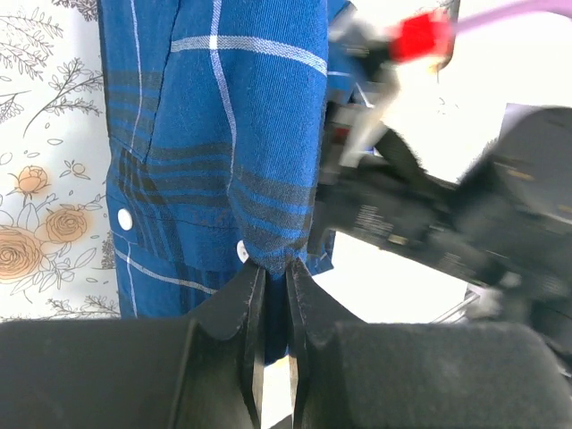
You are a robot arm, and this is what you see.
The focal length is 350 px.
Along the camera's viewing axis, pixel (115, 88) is 0.211 meters out.
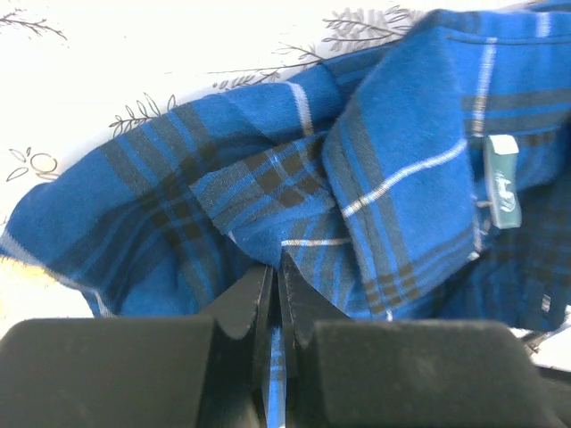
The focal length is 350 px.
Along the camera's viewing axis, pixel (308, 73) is 0.136 meters out.
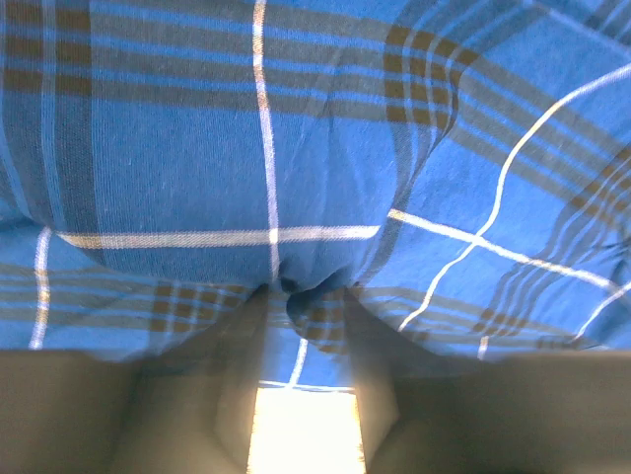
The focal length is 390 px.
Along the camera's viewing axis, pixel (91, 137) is 0.123 meters out.
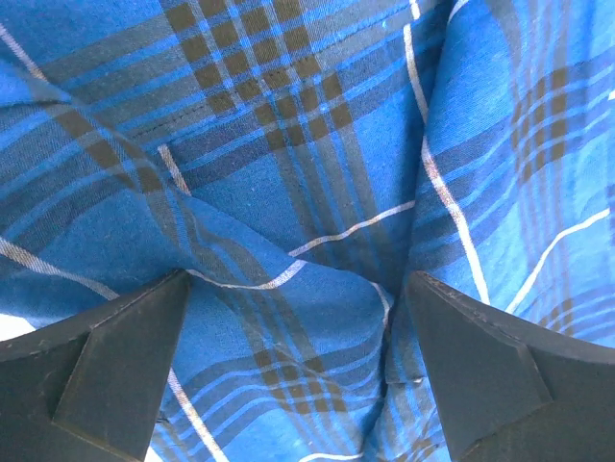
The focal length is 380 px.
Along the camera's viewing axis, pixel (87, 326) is 0.087 meters out.
